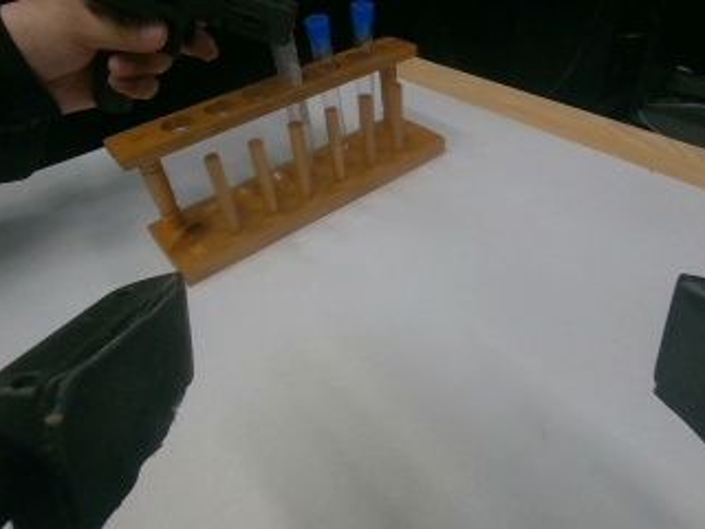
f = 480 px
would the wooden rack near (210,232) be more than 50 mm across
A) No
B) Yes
B
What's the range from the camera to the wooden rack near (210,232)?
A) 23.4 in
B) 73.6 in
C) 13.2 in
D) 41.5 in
C
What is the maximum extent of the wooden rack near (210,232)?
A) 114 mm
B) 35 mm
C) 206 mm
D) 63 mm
C
